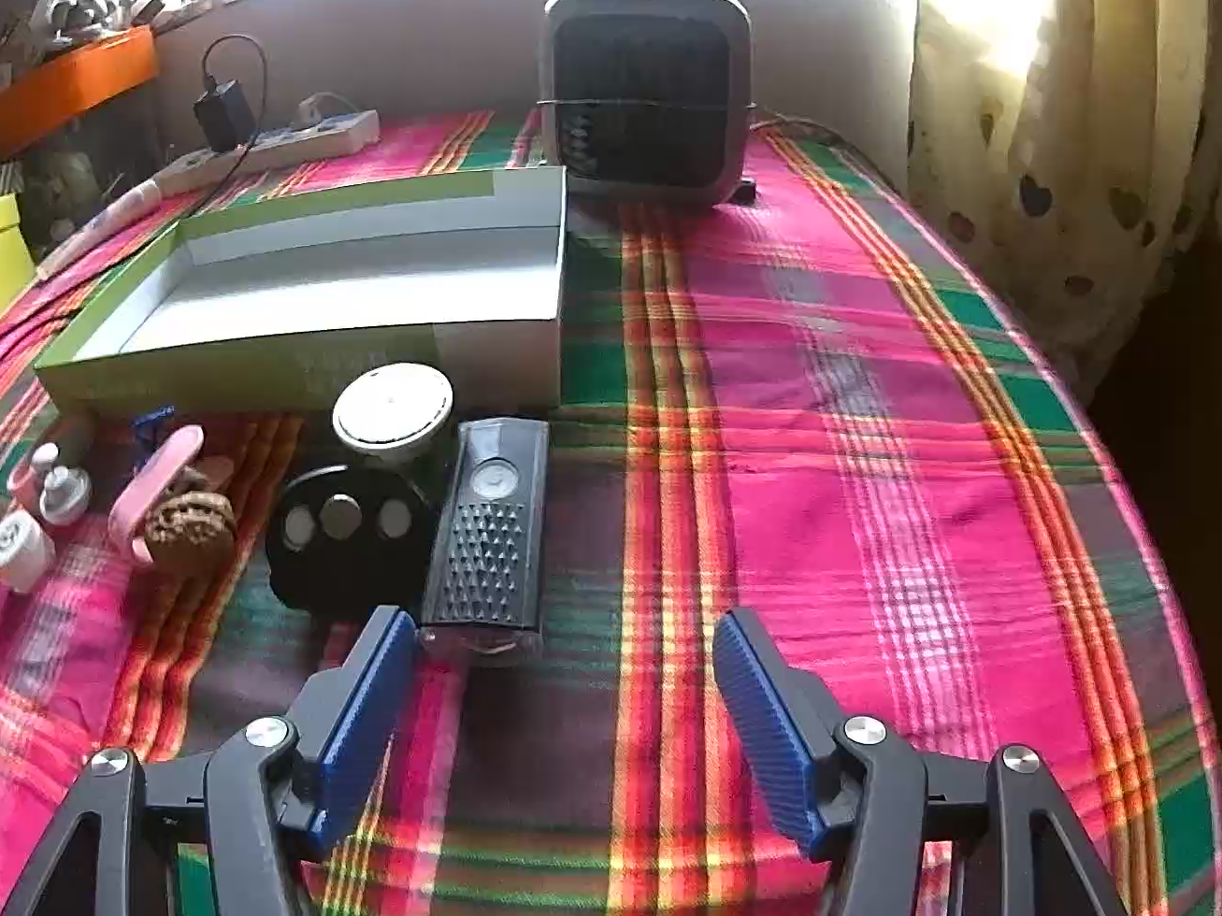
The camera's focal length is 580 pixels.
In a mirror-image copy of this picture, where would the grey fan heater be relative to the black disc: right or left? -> Left
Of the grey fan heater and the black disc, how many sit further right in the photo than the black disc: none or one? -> One
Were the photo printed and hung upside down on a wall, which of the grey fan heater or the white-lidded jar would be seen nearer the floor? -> The grey fan heater
